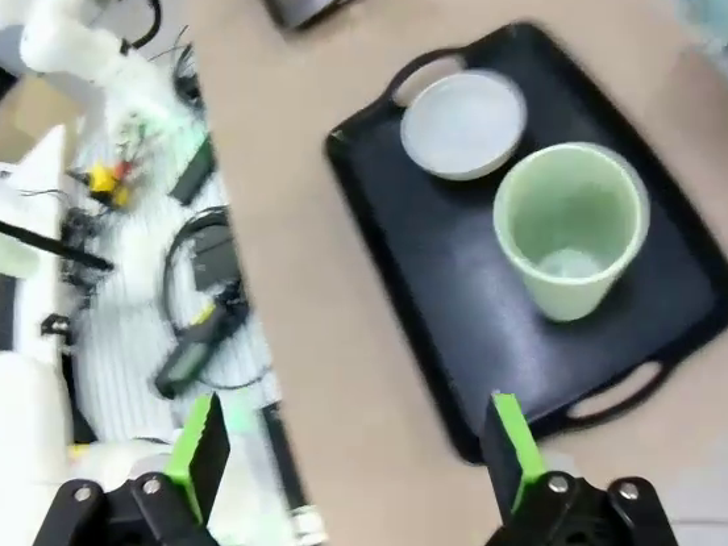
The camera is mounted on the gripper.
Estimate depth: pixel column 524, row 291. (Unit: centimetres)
about 41.2 centimeters

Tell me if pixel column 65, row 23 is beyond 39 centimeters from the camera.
yes

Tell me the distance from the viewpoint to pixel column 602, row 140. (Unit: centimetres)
about 42.1 centimeters

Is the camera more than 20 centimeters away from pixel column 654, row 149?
yes

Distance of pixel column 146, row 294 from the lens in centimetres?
about 81.5 centimeters

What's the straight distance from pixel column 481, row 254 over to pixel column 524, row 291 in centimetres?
about 5.5 centimeters

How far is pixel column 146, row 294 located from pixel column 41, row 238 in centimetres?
about 23.3 centimeters

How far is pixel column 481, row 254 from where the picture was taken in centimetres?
about 44.0 centimeters

